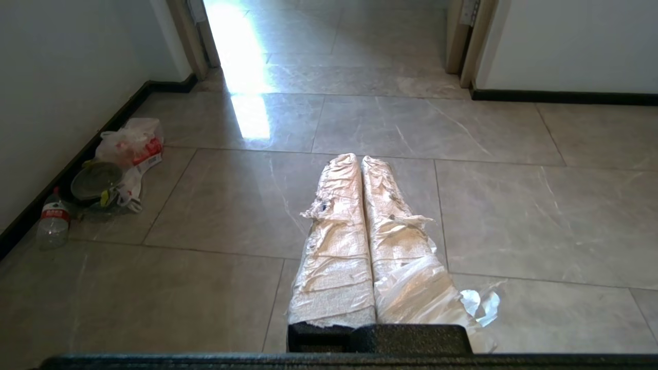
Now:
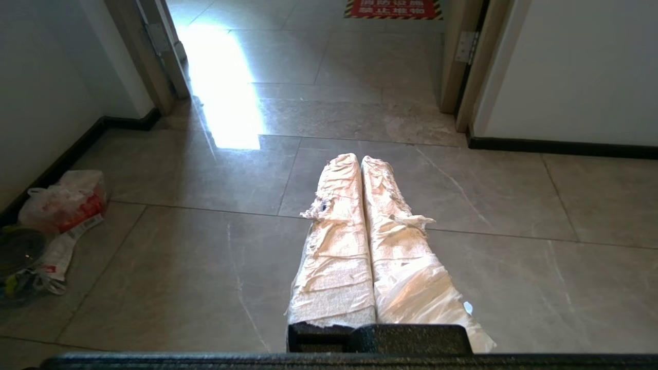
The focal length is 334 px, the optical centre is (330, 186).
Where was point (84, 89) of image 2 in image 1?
[133, 55]
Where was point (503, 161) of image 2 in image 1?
[502, 109]
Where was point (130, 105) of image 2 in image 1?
[174, 69]
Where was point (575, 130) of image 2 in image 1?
[564, 80]
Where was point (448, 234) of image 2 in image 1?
[457, 163]
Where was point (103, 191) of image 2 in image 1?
[161, 136]
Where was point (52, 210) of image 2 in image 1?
[124, 147]
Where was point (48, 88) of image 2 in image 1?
[108, 51]
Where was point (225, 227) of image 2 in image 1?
[267, 163]
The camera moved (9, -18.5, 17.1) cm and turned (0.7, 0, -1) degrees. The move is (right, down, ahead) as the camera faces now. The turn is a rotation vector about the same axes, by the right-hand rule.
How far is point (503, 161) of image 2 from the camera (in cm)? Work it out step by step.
Same point in image 1: (502, 109)
Lens distortion: small
Corrected for the turn = (502, 109) rotated by (-0.7, 0, 1) degrees = (503, 116)
Parallax in y = 116 − 161 = -45 px
Pixels from centre = 116 − 186 = -70 px
Depth = (focal length × move down − pixels from centre × move ahead) ÷ parallax = (334 × (-18.5) − (-70) × 17.1) ÷ (-45) = (-6179 − (-1197)) ÷ (-45) = -4982 ÷ (-45) = 110.7 cm
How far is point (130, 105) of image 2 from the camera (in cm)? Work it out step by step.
Same point in image 1: (174, 69)
Lens distortion: small
Corrected for the turn = (174, 69) rotated by (-0.7, 0, 1) degrees = (177, 71)
Parallax in x = 177 − 130 = 47 px
Pixels from centre = 177 − 330 = -153 px
Depth = (focal length × move right − pixels from centre × move ahead) ÷ parallax = (334 × 9 − (-153) × 17.1) ÷ 47 = (3006 − (-2616.3)) ÷ 47 = 5622.3 ÷ 47 = 119.6 cm
